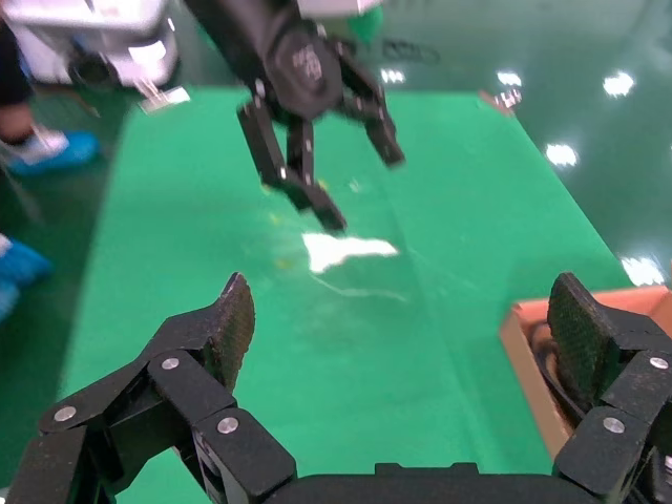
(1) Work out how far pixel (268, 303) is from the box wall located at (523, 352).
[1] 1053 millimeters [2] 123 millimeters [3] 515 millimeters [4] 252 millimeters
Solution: 4
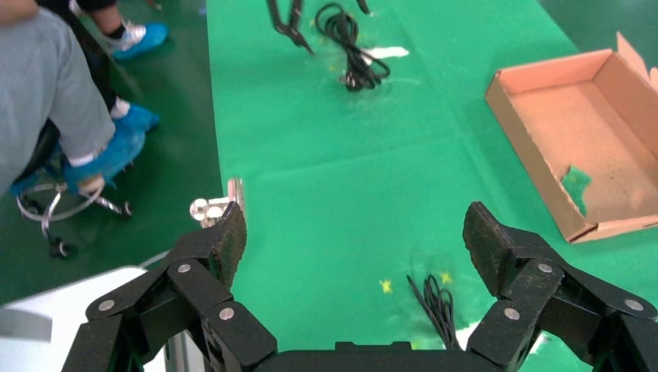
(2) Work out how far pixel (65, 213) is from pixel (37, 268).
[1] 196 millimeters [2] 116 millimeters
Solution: 1
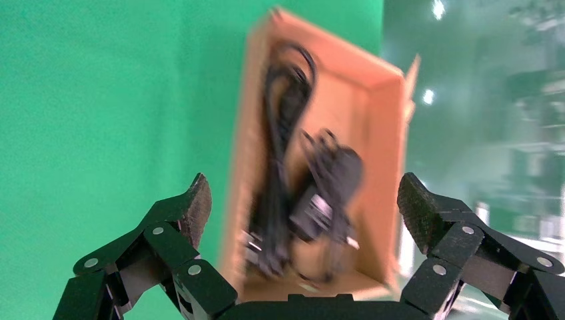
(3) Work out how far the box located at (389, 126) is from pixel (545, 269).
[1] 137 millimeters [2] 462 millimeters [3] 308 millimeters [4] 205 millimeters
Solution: 3
